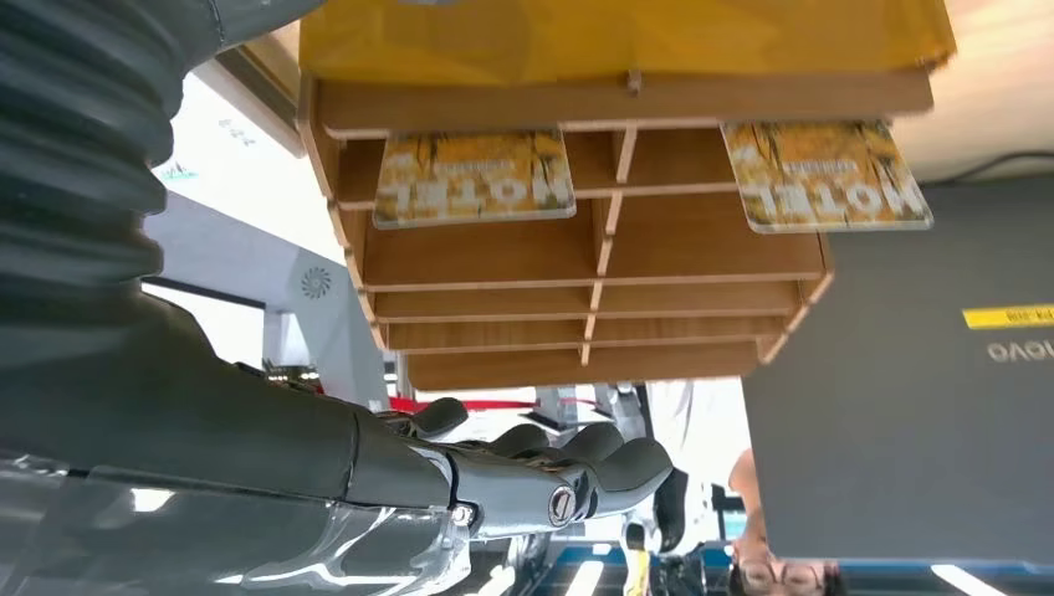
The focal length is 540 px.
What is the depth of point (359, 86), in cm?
16.7
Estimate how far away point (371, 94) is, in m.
0.17
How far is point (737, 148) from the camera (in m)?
0.17
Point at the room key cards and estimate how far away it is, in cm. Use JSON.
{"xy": [476, 176], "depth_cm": 15.3}
